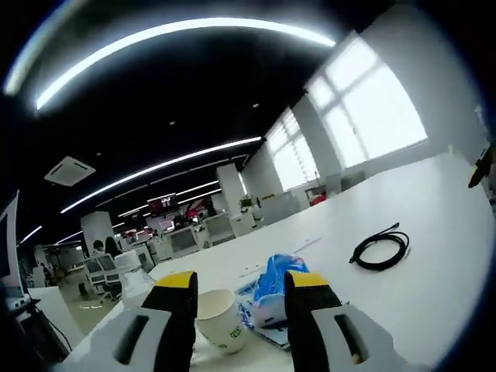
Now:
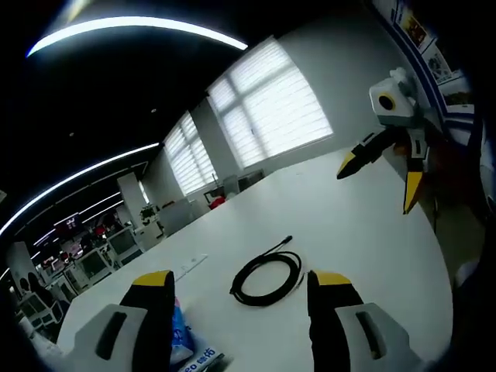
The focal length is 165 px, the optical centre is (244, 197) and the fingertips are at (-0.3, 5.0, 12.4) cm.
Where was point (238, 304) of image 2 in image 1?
[359, 269]
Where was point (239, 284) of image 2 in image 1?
[358, 255]
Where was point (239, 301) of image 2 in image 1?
[361, 266]
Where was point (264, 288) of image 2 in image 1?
[379, 258]
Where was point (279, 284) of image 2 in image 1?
[391, 254]
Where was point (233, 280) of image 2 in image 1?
[354, 251]
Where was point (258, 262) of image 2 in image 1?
[372, 240]
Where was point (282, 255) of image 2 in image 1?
[392, 235]
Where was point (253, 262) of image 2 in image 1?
[368, 240]
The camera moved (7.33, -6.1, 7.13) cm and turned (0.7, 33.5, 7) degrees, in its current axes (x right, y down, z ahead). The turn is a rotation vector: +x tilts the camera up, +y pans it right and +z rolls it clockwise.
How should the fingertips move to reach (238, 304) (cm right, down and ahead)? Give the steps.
Match in image 1: (359, 269)
Lens distortion: too large to triangulate
Depth ≈ 23.7 cm
Right of the camera ≈ -1.0 cm
Down from the camera ≈ 18.2 cm
Offset = (right, down, depth) - fingertips = (-1.0, 18.2, 23.7) - (-0.3, 5.0, 12.4) = (-0.7, 13.2, 11.3) cm
Between the fingers? no
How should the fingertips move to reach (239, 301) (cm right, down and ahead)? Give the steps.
Match in image 1: (361, 266)
Lens distortion: too large to triangulate
Depth ≈ 22.7 cm
Right of the camera ≈ -0.7 cm
Down from the camera ≈ 16.7 cm
Offset = (right, down, depth) - fingertips = (-0.7, 16.7, 22.7) - (-0.3, 5.0, 12.4) = (-0.4, 11.7, 10.3) cm
Between the fingers? no
